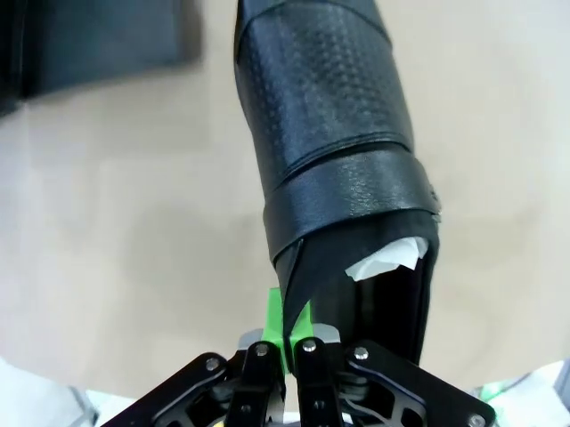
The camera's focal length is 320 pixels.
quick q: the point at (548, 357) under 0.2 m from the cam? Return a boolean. False
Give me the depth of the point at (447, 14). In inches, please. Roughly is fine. Estimated at 9 in.
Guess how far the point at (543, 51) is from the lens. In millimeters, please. The camera is 235 mm from the point at (543, 51).
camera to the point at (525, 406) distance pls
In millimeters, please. Depth: 434 mm.
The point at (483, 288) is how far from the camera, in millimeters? The camera is 308 mm from the point at (483, 288).
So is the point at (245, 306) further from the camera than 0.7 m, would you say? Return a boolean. False
